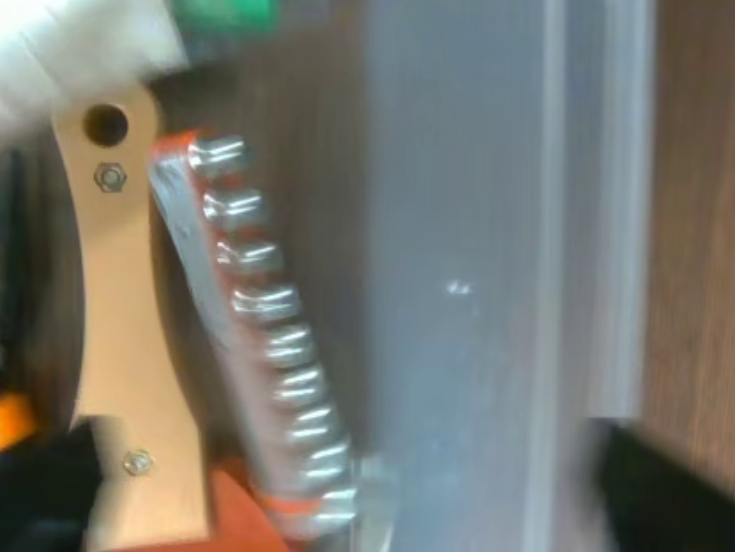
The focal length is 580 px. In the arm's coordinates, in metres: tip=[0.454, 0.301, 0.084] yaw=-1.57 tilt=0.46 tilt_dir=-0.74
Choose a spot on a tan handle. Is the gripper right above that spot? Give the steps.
Tan handle: at (154, 503)
Where the gripper would land: (253, 320)
Gap right in the image ≈ -0.031 m
Gap up in the image ≈ -0.042 m
Image right, in the arm's axes = (cos(yaw), sin(yaw)) = (cos(-1.57), sin(-1.57)) = (0.001, -1.000)
Image up, in the arm's axes = (-sin(yaw), cos(yaw)) = (1.000, 0.001)
Move = gap right × image right + gap up × image up = -0.031 × (0.001, -1.000) + (-0.042) × (1.000, 0.001) = (-0.042, 0.031) m
Goal = tip + move = (0.454, 0.301) + (-0.042, 0.031) = (0.412, 0.332) m
Distance to move = √((-0.042)² + 0.031²) = 0.052 m
Lined up (within 0.02 m)? 0.052 ≥ 0.02, so no
